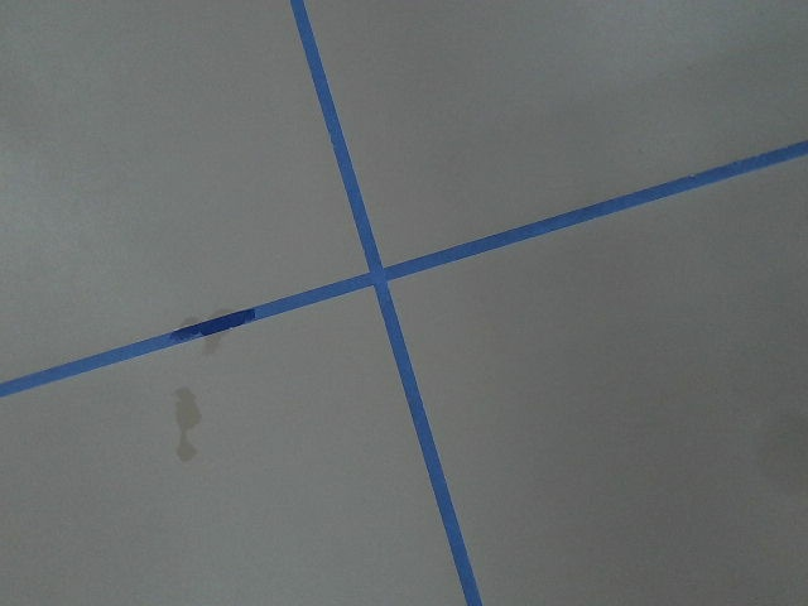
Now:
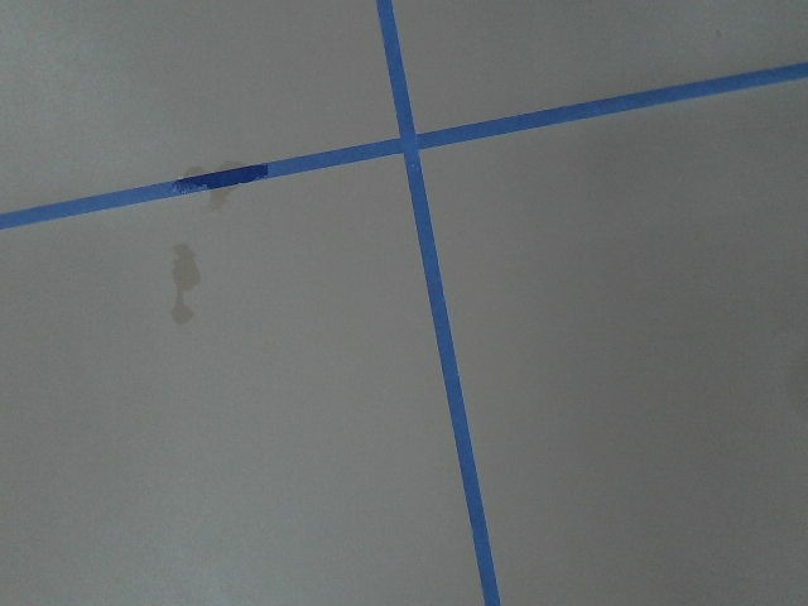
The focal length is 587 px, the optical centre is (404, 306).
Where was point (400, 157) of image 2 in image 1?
[372, 289]
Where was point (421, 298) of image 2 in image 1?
[403, 415]
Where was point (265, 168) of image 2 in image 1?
[252, 312]
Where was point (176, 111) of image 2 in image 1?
[169, 271]
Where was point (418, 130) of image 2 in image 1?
[385, 264]
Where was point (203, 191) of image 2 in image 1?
[198, 338]
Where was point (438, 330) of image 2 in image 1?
[423, 443]
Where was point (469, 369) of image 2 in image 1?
[455, 477]
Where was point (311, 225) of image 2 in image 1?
[297, 358]
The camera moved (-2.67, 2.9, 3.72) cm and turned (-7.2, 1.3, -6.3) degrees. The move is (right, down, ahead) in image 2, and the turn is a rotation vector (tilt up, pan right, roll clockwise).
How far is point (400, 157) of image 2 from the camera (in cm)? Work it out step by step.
Same point in image 1: (372, 289)
Lens distortion: small
With the camera's turn undone = (372, 289) rotated by (7.2, -1.3, 6.3) degrees = (364, 210)
Parallax in y = 210 − 157 = 53 px
Pixels from centre = 210 − 306 = -96 px
Depth = (focal length × move down − pixels from centre × move ahead) ÷ parallax = (587 × 2.9 − (-96) × 3.72) ÷ 53 = (1702.3 − (-357.12)) ÷ 53 = 2059.42 ÷ 53 = 38.9 cm
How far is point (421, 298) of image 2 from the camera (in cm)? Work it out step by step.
Same point in image 1: (403, 415)
Lens distortion: small
With the camera's turn undone = (403, 415) rotated by (7.2, -1.3, 6.3) degrees = (382, 339)
Parallax in y = 339 − 298 = 41 px
Pixels from centre = 339 − 306 = 33 px
Depth = (focal length × move down − pixels from centre × move ahead) ÷ parallax = (587 × 2.9 − 33 × 3.72) ÷ 41 = (1702.3 − 122.76) ÷ 41 = 1579.54 ÷ 41 = 38.5 cm
